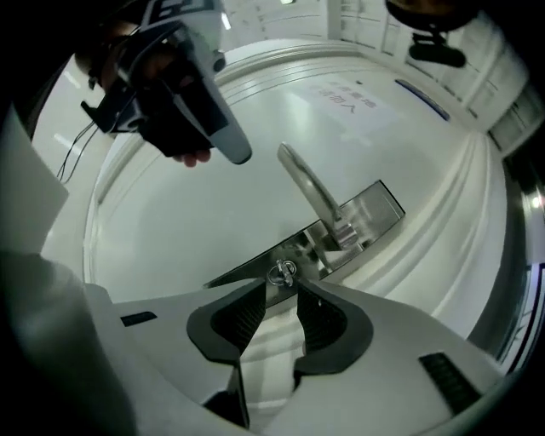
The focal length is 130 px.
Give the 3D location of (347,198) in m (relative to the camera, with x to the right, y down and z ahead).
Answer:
(0.108, -0.027, 0.179)

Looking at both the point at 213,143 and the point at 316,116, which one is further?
the point at 316,116

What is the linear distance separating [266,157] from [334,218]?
0.178 m

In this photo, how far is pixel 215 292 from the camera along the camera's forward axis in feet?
0.258

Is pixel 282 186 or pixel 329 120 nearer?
pixel 282 186

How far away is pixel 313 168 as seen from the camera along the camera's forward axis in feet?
0.669

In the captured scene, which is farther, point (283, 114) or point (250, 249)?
point (283, 114)

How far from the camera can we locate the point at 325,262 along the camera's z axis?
150 millimetres

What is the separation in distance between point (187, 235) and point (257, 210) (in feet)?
0.460

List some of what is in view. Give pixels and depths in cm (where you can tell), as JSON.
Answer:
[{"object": "plate", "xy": [379, 209], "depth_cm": 15.9}, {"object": "ring", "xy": [281, 273]}, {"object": "handle", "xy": [308, 186], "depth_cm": 12.4}]

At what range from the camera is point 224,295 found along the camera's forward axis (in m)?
0.076

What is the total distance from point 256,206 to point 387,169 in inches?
9.46

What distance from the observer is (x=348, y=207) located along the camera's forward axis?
16.8 centimetres

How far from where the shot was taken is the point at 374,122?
0.701 ft

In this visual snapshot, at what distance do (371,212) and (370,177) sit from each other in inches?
2.65

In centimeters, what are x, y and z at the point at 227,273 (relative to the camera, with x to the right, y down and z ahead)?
(-6.9, 8.3, 17.3)

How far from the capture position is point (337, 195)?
183 millimetres

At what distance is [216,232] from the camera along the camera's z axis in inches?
7.86
